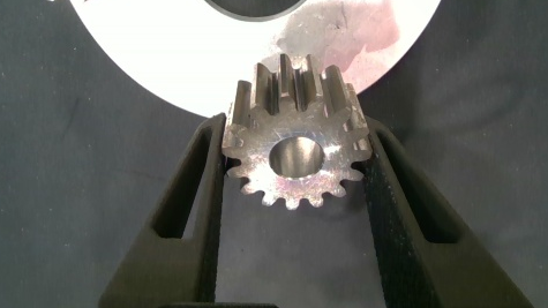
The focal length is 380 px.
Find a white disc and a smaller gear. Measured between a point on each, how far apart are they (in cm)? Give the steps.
White disc: pixel (156, 47), depth ~ 14.8 cm
Smaller gear: pixel (293, 160), depth ~ 11.2 cm
Difference in the image plane ~ 6.6 cm
Depth difference = 14.8 - 11.2 = 3.6 cm
Distance = sqrt(difference in the image plane**2 + depth difference**2) = sqrt(6.6**2 + 3.6**2) = 7.5 cm
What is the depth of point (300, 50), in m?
0.15
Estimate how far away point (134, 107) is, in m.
0.17
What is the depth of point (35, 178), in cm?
18.9
